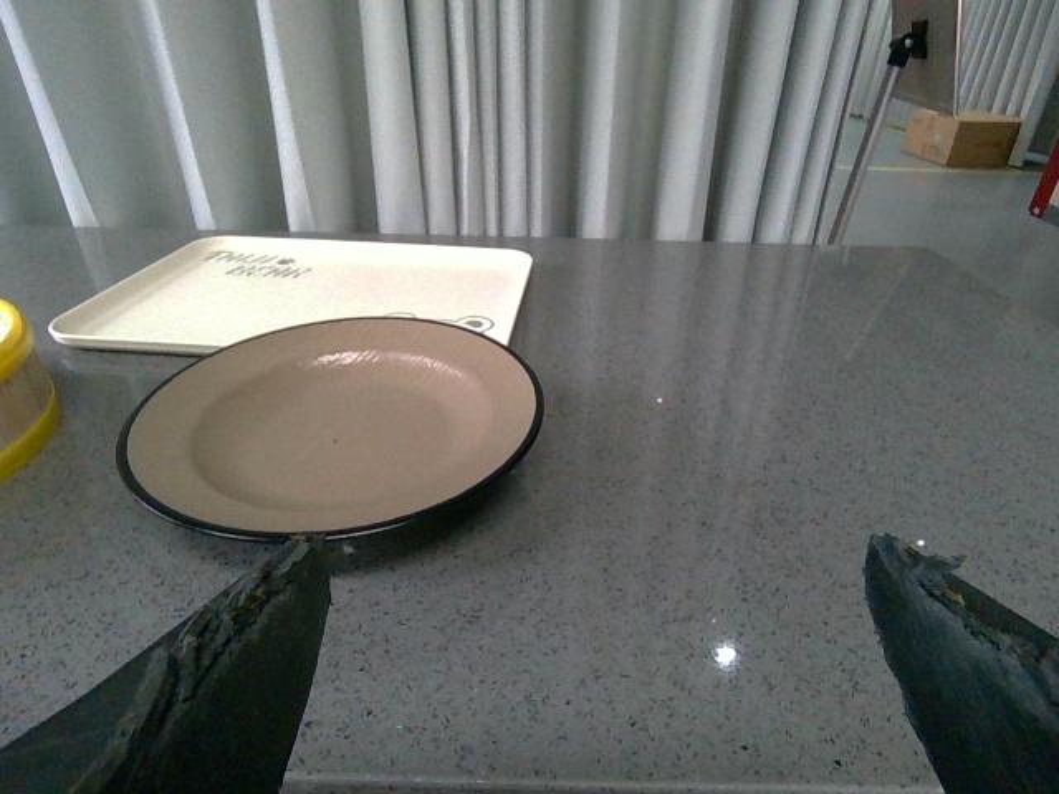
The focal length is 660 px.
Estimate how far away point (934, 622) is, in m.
0.084
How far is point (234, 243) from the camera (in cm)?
74.4
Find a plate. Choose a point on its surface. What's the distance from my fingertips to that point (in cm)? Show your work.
Where the fingertips would meet: at (581, 553), depth ≈ 10.0 cm
Plate: at (336, 429), depth ≈ 39.9 cm
Ahead = object depth - fingertip depth = 39.9 - 10.0 = 29.9 cm
Right of the fingertips ≈ -12.5 cm
Down from the fingertips ≈ -0.8 cm
Straight-line distance = √(ahead² + right² + down²) = √(29.9² + (-12.5)² + (-0.8)²) = 32.4 cm
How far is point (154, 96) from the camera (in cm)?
76.6
